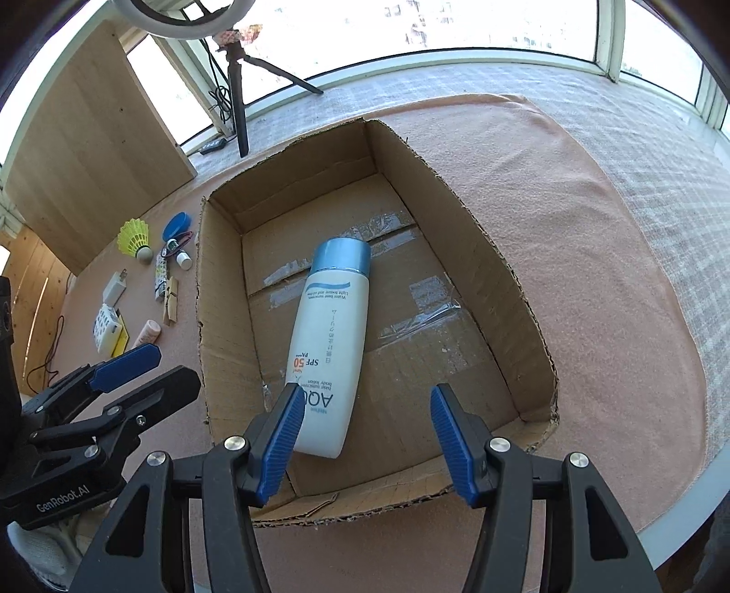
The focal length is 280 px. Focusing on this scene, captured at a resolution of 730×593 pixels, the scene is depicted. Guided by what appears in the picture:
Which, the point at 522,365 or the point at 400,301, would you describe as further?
the point at 400,301

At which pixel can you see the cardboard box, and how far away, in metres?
[502, 274], 0.130 metres

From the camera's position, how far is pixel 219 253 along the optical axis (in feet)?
0.677

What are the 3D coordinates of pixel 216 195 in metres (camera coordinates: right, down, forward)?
(-0.136, -0.109, 0.212)

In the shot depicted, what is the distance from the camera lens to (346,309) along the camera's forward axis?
0.173m

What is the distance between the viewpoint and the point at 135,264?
1.110ft

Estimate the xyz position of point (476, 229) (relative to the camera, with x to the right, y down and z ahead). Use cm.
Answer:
(6.0, -4.7, 14.0)

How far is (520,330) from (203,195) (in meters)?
0.427

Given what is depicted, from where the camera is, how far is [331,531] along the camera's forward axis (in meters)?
0.150

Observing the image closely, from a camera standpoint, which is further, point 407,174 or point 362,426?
point 407,174

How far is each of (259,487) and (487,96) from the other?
454 mm

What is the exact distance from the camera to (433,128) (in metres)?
0.270

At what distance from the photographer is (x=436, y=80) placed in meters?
0.332

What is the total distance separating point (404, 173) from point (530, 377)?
168mm

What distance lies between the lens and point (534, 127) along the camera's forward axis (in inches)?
9.36

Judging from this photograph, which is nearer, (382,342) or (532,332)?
(532,332)

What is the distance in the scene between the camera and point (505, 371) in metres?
0.153

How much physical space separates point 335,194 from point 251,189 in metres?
0.079
